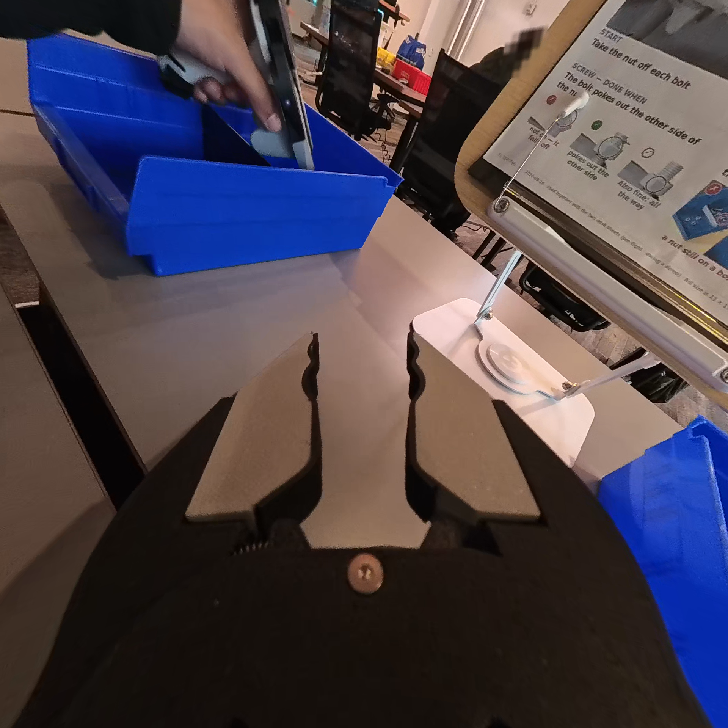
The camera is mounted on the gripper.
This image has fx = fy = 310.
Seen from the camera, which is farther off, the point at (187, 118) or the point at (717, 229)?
The point at (187, 118) is the more distant one.
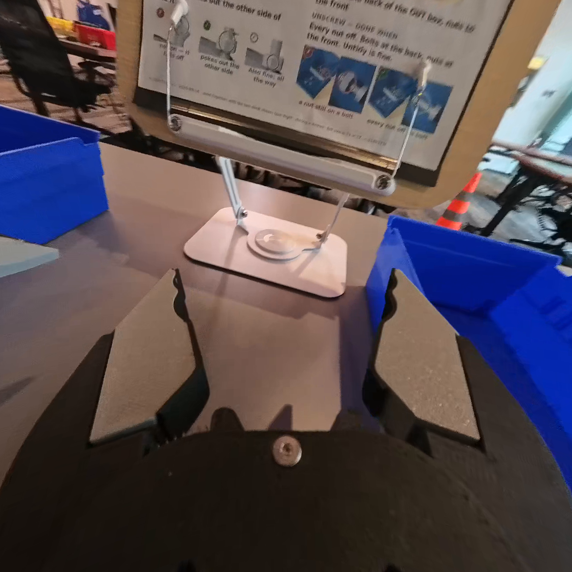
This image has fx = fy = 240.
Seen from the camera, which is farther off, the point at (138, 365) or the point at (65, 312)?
The point at (65, 312) is the more distant one.
